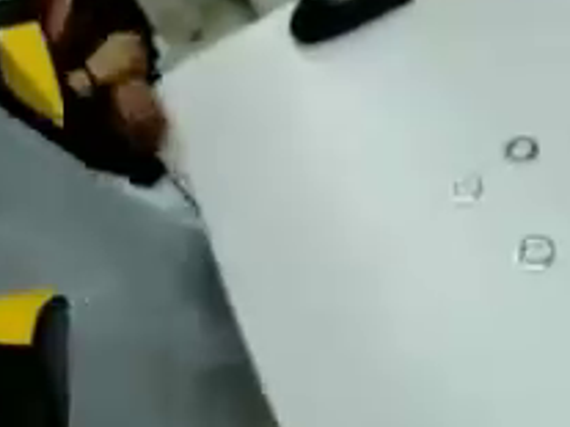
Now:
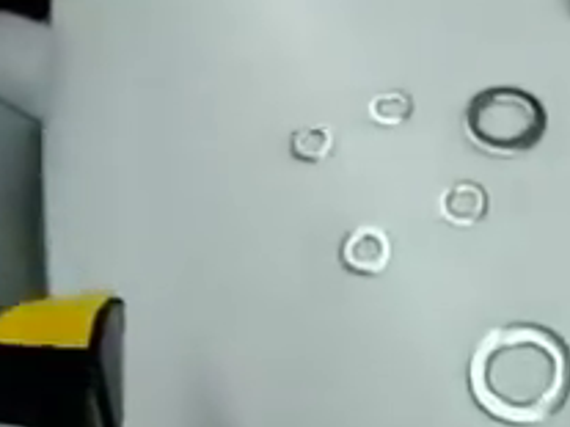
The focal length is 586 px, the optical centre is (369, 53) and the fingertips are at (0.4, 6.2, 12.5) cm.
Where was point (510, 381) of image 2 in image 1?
out of view
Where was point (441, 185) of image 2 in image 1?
out of view
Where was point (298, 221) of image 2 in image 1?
[470, 248]
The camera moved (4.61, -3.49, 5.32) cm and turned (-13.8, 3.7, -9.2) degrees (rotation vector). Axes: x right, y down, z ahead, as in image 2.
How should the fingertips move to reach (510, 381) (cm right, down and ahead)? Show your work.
In image 1: out of view, so can't triangulate
Estimated depth ≈ 16.3 cm
Right of the camera ≈ 4.5 cm
Down from the camera ≈ 10.5 cm
From the fingertips = (right, down, depth) - fingertips = (4.5, 10.5, 16.3) - (0.4, 6.2, 12.5) = (4.1, 4.3, 3.8) cm
Is that point where the fingertips would close? no
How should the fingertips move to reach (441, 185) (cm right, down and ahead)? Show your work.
In image 1: out of view, so can't triangulate
Estimated depth ≈ 22.1 cm
Right of the camera = (x - centre x) · depth / focal length = (441 - 369) · 22.1 / 586 = 2.7 cm
Down from the camera = (y - centre y) · depth / focal length = (185 - 53) · 22.1 / 586 = 5.0 cm
From the fingertips = (right, down, depth) - fingertips = (2.7, 5.0, 22.1) - (0.4, 6.2, 12.5) = (2.3, -1.2, 9.6) cm
Is that point where the fingertips would close? no
